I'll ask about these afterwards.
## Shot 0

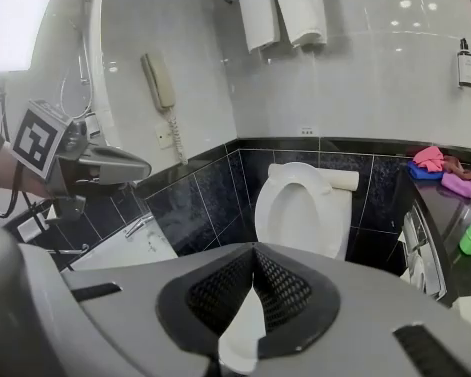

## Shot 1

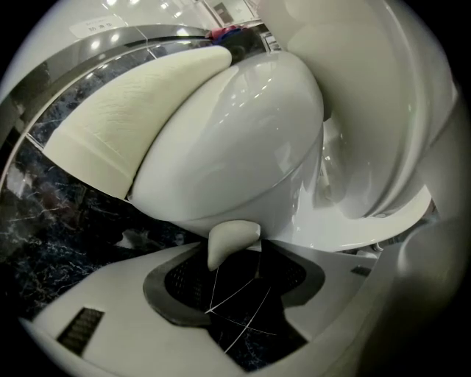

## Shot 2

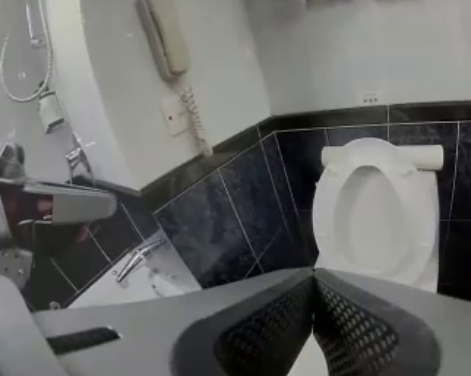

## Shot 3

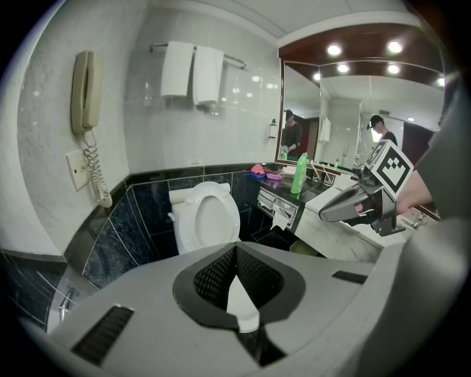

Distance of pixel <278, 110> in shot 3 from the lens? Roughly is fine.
88 cm
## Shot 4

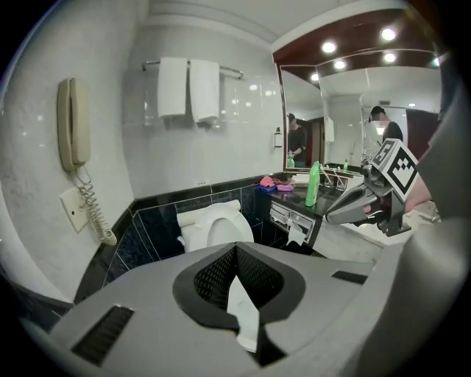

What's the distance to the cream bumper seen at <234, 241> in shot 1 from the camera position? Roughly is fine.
7 cm
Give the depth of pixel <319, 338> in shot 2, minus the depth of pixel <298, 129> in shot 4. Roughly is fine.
-89 cm
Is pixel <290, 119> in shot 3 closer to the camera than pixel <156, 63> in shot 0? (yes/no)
no
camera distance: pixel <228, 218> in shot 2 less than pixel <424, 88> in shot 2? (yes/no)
no
